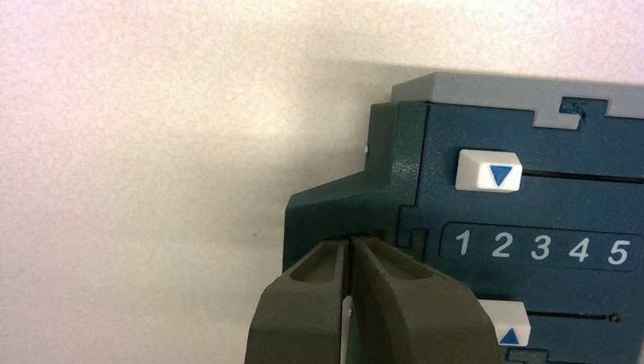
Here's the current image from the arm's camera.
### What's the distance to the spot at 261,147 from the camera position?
20.1 cm

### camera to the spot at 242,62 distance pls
18.9 cm

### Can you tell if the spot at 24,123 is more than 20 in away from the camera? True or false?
False

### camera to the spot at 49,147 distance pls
20.1 cm

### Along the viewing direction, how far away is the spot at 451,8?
18.2 cm

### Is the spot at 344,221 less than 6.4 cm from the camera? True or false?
False

